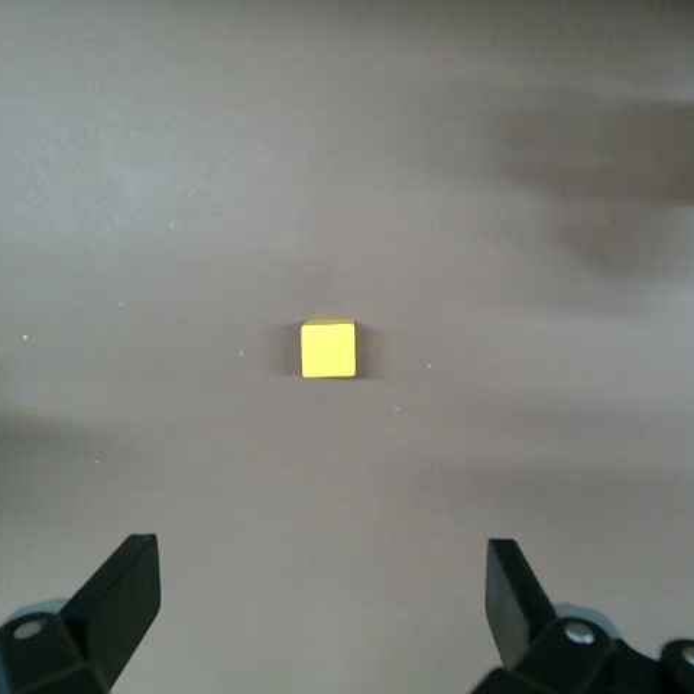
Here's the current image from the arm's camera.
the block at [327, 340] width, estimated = 5.0 centimeters.
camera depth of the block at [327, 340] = 52.0 centimeters.
